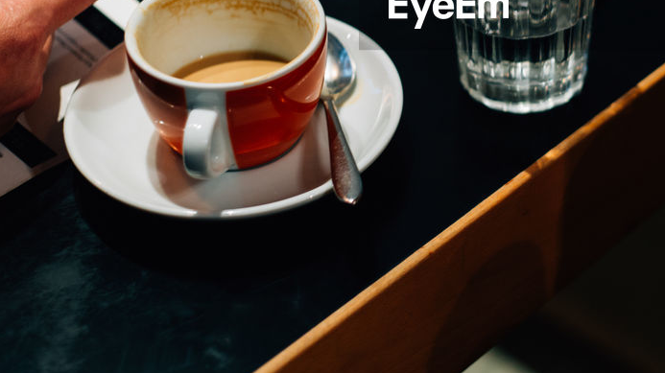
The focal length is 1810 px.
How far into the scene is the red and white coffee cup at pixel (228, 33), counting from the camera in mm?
797 mm
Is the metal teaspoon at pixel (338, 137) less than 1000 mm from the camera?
yes
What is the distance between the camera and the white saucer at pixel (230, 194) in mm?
762 mm
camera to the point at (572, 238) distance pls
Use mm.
852 mm
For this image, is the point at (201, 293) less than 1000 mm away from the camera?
yes
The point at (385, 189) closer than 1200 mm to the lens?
yes
